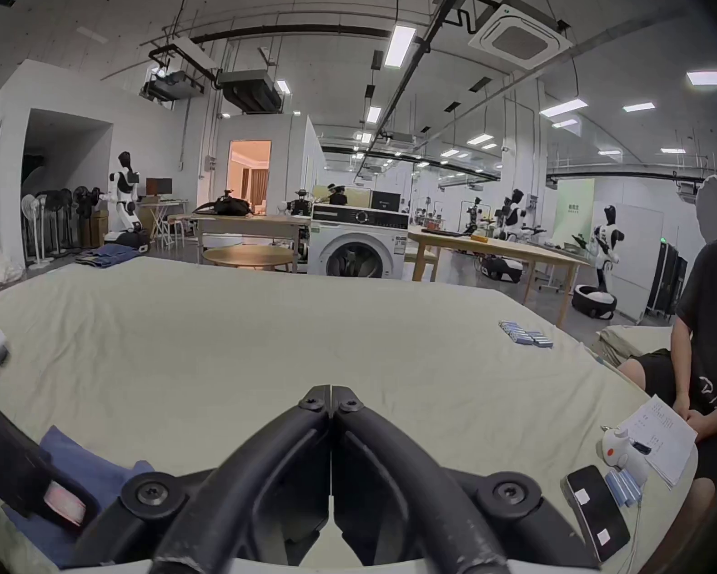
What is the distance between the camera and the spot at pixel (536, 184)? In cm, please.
538.4 centimetres.
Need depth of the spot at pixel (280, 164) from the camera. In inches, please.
224.6 inches.
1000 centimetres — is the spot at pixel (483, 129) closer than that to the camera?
Yes.
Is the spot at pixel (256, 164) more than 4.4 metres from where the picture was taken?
Yes.
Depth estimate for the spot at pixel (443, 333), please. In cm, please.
63.9 centimetres.
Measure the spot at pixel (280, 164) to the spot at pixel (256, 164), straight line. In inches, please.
32.2 inches.
